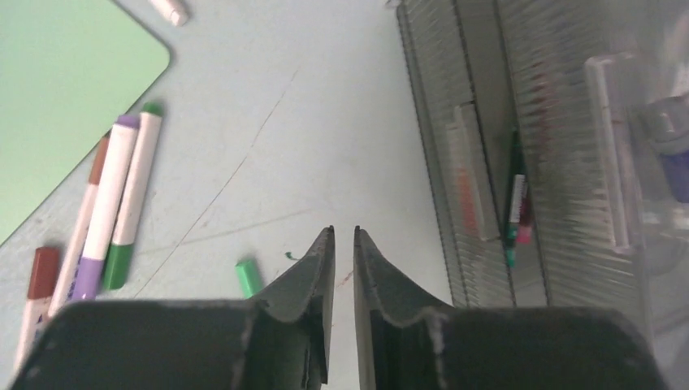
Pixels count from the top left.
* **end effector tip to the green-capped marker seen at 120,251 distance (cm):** 16
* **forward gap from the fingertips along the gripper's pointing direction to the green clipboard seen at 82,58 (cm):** 12
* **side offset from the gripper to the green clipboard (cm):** left: 16
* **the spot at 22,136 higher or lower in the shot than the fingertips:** higher
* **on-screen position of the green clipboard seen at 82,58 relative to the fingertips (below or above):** above
